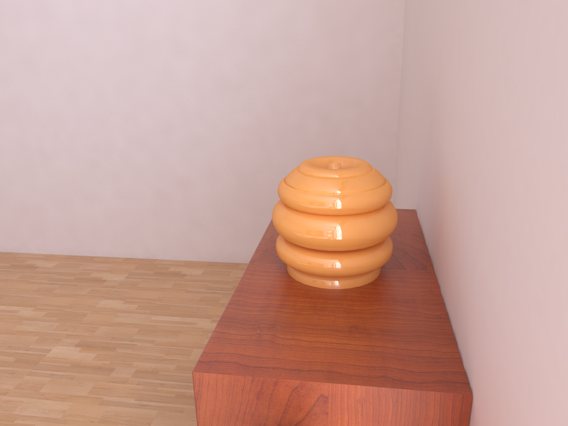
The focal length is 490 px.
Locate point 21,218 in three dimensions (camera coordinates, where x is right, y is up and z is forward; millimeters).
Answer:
(-1443, -29, 2708)

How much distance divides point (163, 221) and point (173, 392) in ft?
3.70

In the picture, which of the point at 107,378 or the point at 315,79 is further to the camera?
the point at 315,79

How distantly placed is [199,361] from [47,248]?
2.30 metres

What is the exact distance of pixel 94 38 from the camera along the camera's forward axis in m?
2.32

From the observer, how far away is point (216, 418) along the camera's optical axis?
772 mm

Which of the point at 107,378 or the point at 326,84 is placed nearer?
the point at 107,378

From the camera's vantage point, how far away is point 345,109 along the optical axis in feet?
7.39

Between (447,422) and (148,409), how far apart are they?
113 cm

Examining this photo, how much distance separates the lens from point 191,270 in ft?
8.25

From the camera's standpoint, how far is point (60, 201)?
2.64 metres

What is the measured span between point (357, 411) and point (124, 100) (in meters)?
2.07

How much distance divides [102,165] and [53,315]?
80 cm

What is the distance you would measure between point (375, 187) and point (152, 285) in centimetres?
168

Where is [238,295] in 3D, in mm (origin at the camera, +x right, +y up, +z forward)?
(-90, -164, 972)

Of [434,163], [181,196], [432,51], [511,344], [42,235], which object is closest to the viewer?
[511,344]

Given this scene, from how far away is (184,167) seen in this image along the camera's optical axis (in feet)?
8.08

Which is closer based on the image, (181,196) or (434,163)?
(434,163)

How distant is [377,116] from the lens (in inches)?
88.2

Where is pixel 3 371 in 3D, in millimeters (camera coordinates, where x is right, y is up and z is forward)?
(-1003, -569, 1760)

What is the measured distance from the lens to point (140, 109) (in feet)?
7.88

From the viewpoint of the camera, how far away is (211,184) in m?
2.47

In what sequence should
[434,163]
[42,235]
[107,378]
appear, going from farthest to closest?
[42,235]
[107,378]
[434,163]
